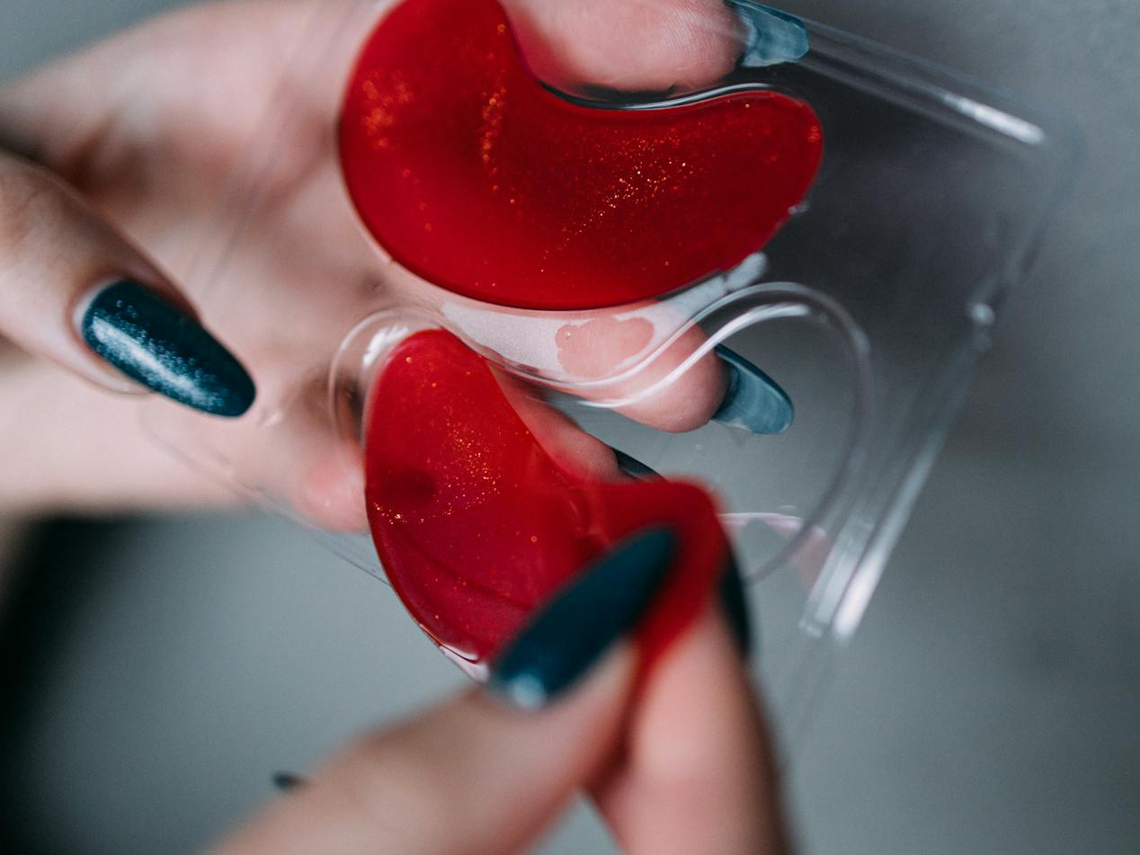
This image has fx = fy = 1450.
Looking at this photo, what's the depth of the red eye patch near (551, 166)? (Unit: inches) 7.1
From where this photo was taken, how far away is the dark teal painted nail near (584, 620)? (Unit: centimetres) 13.0
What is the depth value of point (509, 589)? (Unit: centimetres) 16.3
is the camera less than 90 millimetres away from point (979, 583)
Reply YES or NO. NO
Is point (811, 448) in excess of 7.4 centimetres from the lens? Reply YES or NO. YES
